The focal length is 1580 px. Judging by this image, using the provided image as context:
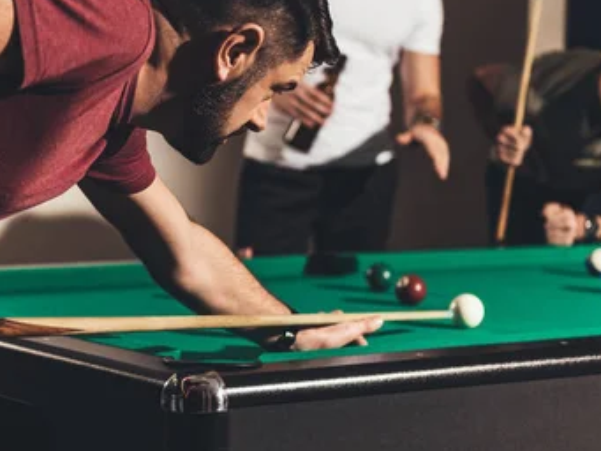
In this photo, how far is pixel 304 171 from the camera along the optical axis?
12.8 ft

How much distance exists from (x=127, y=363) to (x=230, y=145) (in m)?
2.95

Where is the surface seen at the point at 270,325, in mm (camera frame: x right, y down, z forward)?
(-38, 126, 2001)

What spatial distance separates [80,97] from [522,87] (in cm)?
244

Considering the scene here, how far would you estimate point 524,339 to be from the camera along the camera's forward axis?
2.10 metres

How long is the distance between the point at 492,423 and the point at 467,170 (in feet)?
11.0

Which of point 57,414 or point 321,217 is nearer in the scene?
point 57,414

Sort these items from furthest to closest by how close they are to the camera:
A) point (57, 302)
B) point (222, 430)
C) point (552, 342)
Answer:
point (57, 302)
point (552, 342)
point (222, 430)

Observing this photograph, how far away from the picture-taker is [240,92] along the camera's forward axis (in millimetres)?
1794

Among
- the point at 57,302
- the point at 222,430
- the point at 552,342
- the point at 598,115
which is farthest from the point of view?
the point at 598,115

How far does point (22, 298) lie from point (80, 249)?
78.9 inches

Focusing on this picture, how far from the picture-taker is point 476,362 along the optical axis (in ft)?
6.14

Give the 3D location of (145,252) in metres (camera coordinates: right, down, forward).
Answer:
(-0.21, 0.04, 2.11)

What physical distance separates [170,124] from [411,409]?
428 mm

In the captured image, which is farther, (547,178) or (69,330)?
(547,178)

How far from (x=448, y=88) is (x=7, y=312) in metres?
3.06

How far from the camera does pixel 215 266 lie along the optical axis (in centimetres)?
214

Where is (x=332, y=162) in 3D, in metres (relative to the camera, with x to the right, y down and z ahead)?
(0.08, -0.16, 3.94)

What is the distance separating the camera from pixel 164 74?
174 centimetres

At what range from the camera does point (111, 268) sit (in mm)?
2699

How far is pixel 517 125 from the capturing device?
3901 millimetres

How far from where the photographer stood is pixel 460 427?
187 centimetres

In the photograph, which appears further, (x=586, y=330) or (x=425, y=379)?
(x=586, y=330)
